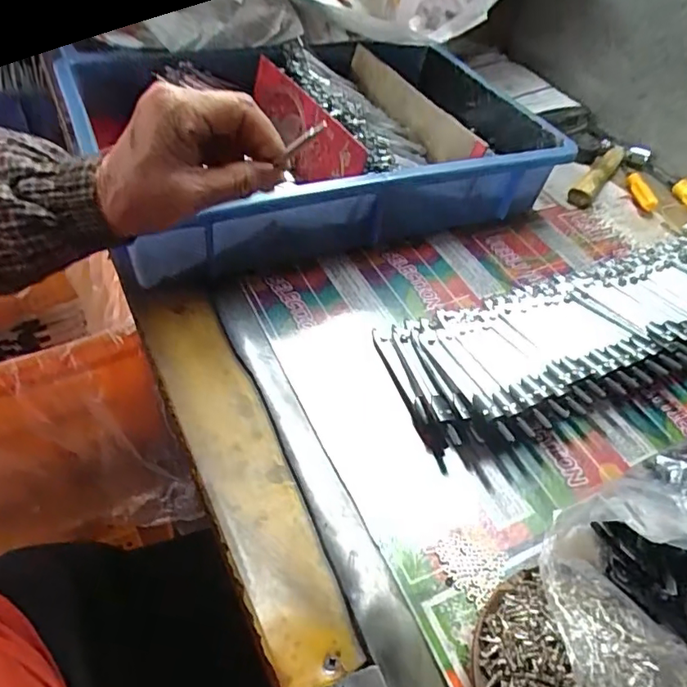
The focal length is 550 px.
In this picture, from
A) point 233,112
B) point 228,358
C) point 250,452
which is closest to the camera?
point 233,112

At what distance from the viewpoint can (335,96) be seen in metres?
0.527

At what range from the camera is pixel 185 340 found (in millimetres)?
411

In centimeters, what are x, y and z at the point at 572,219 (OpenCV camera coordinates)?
(23.6, -12.7, 56.9)

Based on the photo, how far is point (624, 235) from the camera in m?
0.563

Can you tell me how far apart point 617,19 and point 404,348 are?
1.526ft

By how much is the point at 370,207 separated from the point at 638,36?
0.425 m

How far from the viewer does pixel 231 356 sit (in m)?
0.406

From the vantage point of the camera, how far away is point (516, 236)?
1.774 feet

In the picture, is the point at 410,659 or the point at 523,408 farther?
the point at 523,408

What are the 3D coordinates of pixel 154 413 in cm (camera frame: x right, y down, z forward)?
(-21.1, 7.8, 61.6)

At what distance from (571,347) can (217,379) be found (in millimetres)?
258

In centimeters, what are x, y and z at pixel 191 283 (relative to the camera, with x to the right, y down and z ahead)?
(-12.4, -4.9, 45.2)

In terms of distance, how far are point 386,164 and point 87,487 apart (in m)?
0.511

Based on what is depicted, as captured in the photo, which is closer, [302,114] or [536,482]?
[536,482]

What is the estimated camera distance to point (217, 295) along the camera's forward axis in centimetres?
45.1

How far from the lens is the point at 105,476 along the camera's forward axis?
666mm

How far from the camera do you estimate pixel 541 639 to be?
0.891 feet

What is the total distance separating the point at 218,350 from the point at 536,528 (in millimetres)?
247

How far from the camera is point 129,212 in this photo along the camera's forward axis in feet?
1.007

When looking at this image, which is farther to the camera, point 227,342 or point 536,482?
point 227,342

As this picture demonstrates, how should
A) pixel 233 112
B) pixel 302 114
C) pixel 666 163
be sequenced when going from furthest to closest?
pixel 666 163
pixel 302 114
pixel 233 112

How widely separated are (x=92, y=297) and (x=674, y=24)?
0.748 metres
